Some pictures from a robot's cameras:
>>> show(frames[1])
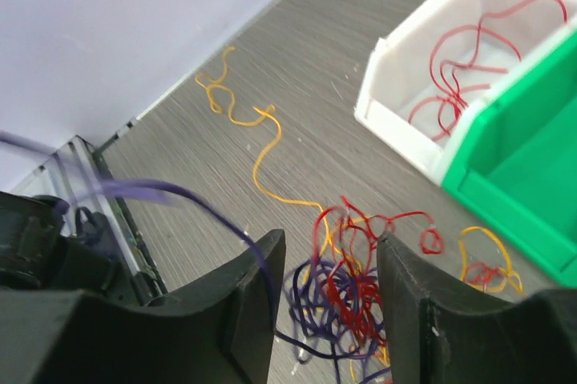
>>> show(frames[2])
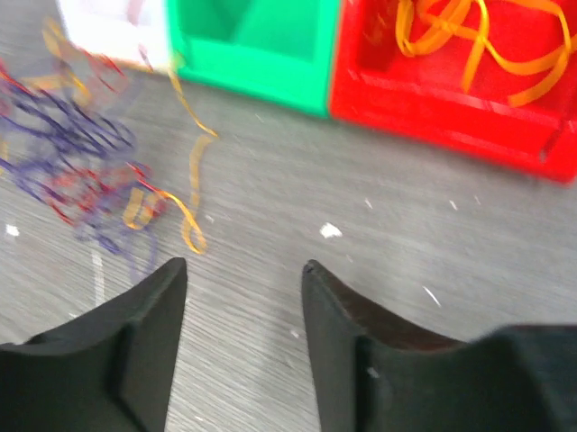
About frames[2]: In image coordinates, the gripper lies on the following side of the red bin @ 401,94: left.
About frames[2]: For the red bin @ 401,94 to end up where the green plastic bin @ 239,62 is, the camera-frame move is 3 inches to the left, 1 inch up and 2 inches forward.
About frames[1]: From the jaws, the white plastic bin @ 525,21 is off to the right as seen in the photo.
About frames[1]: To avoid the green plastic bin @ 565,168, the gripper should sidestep left.
